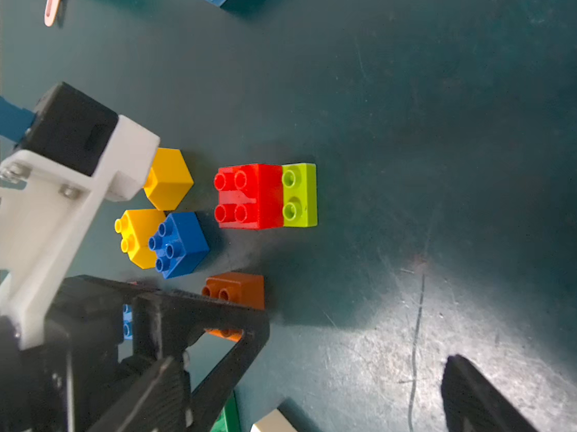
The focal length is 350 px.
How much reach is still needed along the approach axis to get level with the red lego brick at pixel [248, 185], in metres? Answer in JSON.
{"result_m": 0.104}
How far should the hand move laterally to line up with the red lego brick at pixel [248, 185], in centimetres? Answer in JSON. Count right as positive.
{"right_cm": -2.9}
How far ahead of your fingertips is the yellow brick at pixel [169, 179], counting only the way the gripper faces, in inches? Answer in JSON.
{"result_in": 6.2}
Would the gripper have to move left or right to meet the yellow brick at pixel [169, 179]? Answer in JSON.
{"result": "left"}
